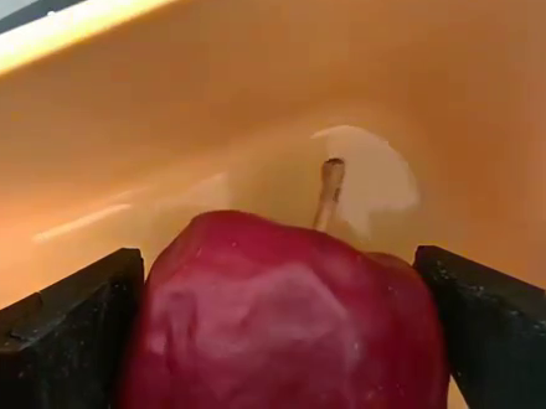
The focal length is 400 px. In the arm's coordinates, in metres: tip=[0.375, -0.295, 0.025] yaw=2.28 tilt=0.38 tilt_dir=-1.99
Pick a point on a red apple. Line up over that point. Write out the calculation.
Red apple: at (287, 316)
Where the gripper would land: (285, 257)
Error right in the picture ≈ 0.003 m
Error up in the picture ≈ -0.005 m
Picture right, in the arm's axes = (cos(yaw), sin(yaw)) = (cos(2.28), sin(2.28)) = (-0.651, 0.759)
Picture up, in the arm's axes = (-sin(yaw), cos(yaw)) = (-0.759, -0.651)
Move = error right × picture right + error up × picture up = 0.003 × (-0.651, 0.759) + (-0.005) × (-0.759, -0.651) = (0.002, 0.006) m
Goal = tip + move = (0.375, -0.295) + (0.002, 0.006) = (0.377, -0.289) m
Distance to move = √(0.002² + 0.006²) = 0.006 m
Lined up before the move (within 0.02 m)? 0.006 < 0.02, so yes
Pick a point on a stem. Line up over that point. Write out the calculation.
Stem: at (329, 186)
Where the gripper would land: (285, 257)
Error right in the picture ≈ 0.012 m
Error up in the picture ≈ 0.019 m
Picture right, in the arm's axes = (cos(yaw), sin(yaw)) = (cos(2.28), sin(2.28)) = (-0.651, 0.759)
Picture up, in the arm's axes = (-sin(yaw), cos(yaw)) = (-0.759, -0.651)
Move = error right × picture right + error up × picture up = 0.012 × (-0.651, 0.759) + 0.019 × (-0.759, -0.651) = (-0.022, -0.003) m
Goal = tip + move = (0.375, -0.295) + (-0.022, -0.003) = (0.353, -0.298) m
Distance to move = √((-0.022)² + (-0.003)²) = 0.022 m
Lined up before the move (within 0.02 m)? 0.022 ≥ 0.02, so no
